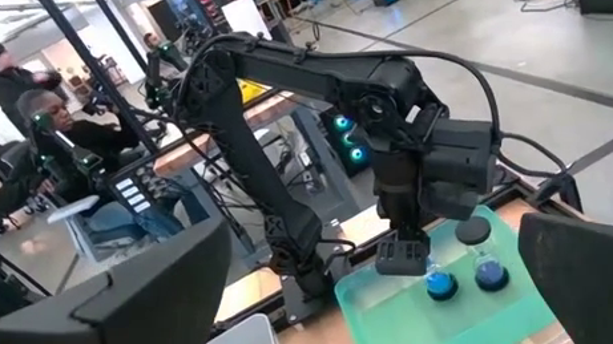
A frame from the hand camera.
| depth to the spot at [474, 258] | 0.6 m |
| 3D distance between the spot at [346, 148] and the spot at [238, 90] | 2.1 m |
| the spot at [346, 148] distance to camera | 2.6 m |
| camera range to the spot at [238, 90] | 0.6 m |
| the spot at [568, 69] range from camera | 2.6 m |
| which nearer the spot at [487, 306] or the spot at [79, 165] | The spot at [487, 306] |
